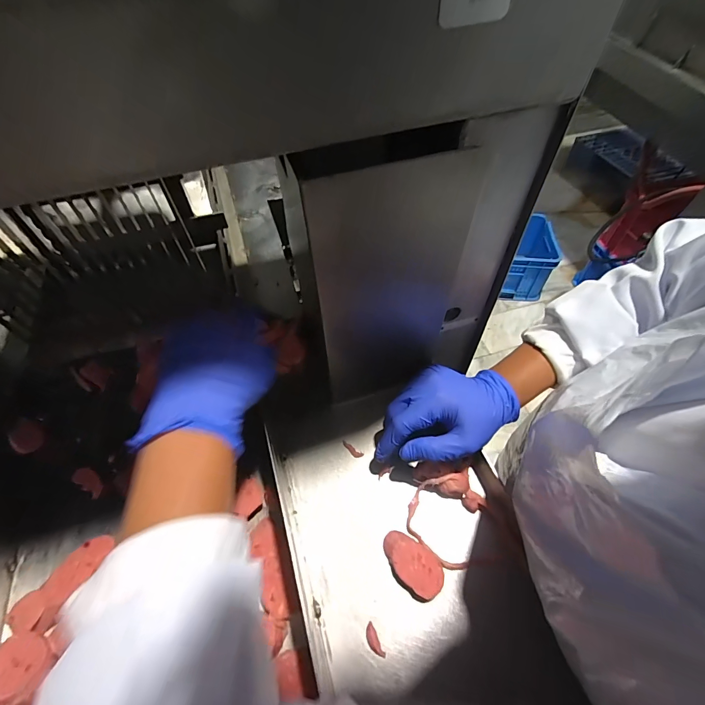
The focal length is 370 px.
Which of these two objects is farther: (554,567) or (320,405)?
(320,405)

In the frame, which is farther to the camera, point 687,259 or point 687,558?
point 687,259

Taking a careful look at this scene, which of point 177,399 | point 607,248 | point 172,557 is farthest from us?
point 607,248

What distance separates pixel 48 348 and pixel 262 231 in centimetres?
32.7

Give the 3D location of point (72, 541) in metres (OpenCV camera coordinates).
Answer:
(-0.258, 0.175, 0.337)

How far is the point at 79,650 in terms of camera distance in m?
0.148

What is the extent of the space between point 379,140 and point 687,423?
0.744 feet

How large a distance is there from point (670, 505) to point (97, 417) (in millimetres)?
507

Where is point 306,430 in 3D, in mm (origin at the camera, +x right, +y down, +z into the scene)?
(-49, 84, 392)

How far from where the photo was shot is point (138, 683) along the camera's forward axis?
0.448 ft

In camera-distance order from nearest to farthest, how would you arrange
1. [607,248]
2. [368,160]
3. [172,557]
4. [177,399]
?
[172,557] < [368,160] < [177,399] < [607,248]

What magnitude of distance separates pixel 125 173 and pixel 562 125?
10.10 inches

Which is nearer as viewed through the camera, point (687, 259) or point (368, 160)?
point (368, 160)

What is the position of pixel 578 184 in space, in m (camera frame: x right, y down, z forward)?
(1.318, -0.977, 2.127)

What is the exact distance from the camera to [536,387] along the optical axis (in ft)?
1.197

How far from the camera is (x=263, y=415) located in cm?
38.3

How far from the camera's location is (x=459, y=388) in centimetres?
33.9

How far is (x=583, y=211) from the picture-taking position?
2.125 meters

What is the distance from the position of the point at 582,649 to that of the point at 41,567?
421mm

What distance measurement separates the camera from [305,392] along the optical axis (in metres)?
0.413

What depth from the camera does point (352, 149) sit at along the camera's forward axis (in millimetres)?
196

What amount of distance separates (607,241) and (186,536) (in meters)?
1.856

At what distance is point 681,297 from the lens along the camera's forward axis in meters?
0.309
